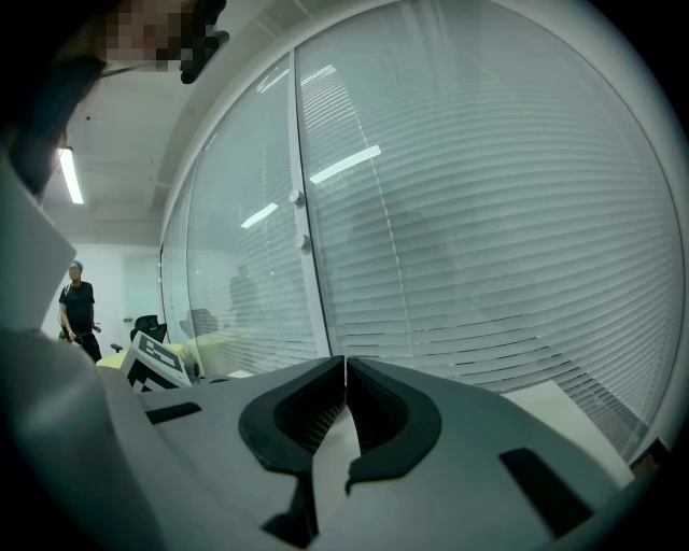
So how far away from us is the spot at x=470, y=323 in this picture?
212 millimeters

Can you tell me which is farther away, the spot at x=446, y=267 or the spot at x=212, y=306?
the spot at x=212, y=306

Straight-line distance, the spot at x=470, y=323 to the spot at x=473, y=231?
142 millimeters

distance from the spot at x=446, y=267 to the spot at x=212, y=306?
850 millimeters

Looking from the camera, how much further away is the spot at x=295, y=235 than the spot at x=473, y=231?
152 millimeters

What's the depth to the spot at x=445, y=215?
227 millimeters

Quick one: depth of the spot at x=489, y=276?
199 millimeters

